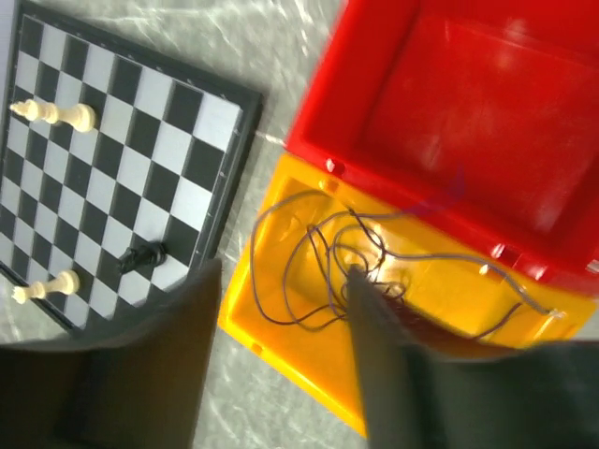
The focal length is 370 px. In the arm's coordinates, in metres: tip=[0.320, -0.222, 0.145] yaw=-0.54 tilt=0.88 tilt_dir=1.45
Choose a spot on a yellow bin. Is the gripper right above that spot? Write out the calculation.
Yellow bin: at (280, 346)
Where the gripper would land: (369, 236)
Error right in the image ≈ -0.035 m
Error up in the image ≈ -0.064 m
Image right, in the arm's axes = (cos(yaw), sin(yaw)) = (cos(-0.54), sin(-0.54)) = (0.858, -0.514)
Image up, in the arm's axes = (-sin(yaw), cos(yaw)) = (0.514, 0.858)
Move = error right * image right + error up * image up = -0.035 * (0.858, -0.514) + (-0.064) * (0.514, 0.858) = (-0.063, -0.037) m
Target = tip + move = (0.320, -0.222) + (-0.063, -0.037) = (0.257, -0.259) m
Distance to move = sqrt((-0.063)^2 + (-0.037)^2) = 0.073 m
Lined up (within 0.02 m)? 0.073 >= 0.02, so no
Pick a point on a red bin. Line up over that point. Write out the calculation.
Red bin: at (468, 112)
Where the gripper would land: (369, 236)
Error right in the image ≈ 0.062 m
Error up in the image ≈ 0.081 m
Image right, in the arm's axes = (cos(yaw), sin(yaw)) = (cos(-0.54), sin(-0.54)) = (0.858, -0.514)
Image up, in the arm's axes = (-sin(yaw), cos(yaw)) = (0.514, 0.858)
Move = error right * image right + error up * image up = 0.062 * (0.858, -0.514) + 0.081 * (0.514, 0.858) = (0.095, 0.038) m
Target = tip + move = (0.320, -0.222) + (0.095, 0.038) = (0.415, -0.184) m
Distance to move = sqrt(0.095^2 + 0.038^2) = 0.102 m
Lined up to begin with (within 0.02 m)? 0.102 >= 0.02, so no
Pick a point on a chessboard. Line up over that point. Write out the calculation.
Chessboard: at (112, 150)
Where the gripper would land: (369, 236)
Error right in the image ≈ -0.237 m
Error up in the image ≈ 0.067 m
Image right, in the arm's axes = (cos(yaw), sin(yaw)) = (cos(-0.54), sin(-0.54)) = (0.858, -0.514)
Image up, in the arm's axes = (-sin(yaw), cos(yaw)) = (0.514, 0.858)
Move = error right * image right + error up * image up = -0.237 * (0.858, -0.514) + 0.067 * (0.514, 0.858) = (-0.169, 0.179) m
Target = tip + move = (0.320, -0.222) + (-0.169, 0.179) = (0.151, -0.043) m
Distance to move = sqrt((-0.169)^2 + 0.179^2) = 0.246 m
Lined up to begin with (within 0.02 m)? 0.246 >= 0.02, so no
